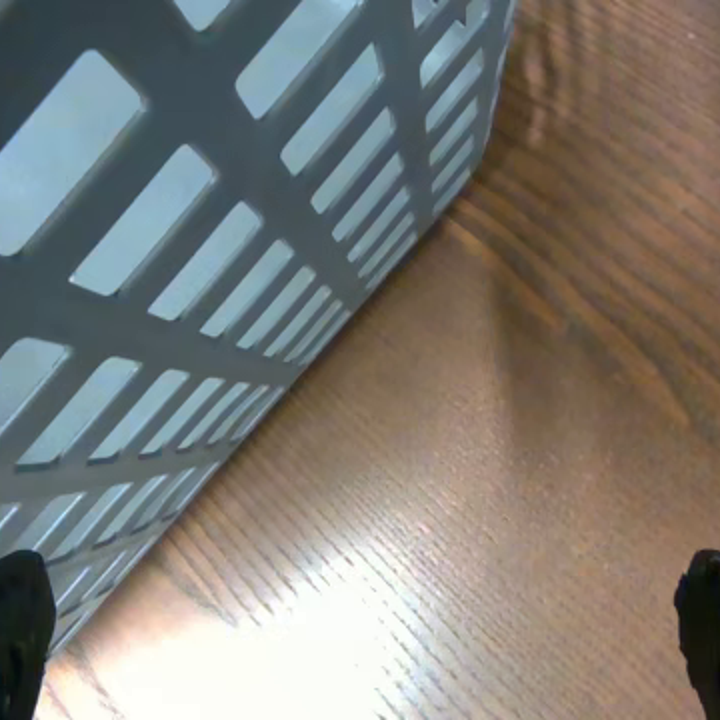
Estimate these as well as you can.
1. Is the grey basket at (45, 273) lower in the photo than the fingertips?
No.
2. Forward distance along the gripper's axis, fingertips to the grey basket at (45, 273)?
Measured along the approach axis, the fingertips are short of the grey basket by 0.9 cm.
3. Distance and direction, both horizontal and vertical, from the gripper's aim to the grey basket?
Lining the jaws up with the grey basket requires a translation of 4.0 cm left and 4.6 cm up.
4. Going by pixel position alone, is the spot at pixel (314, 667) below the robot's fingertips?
Yes.
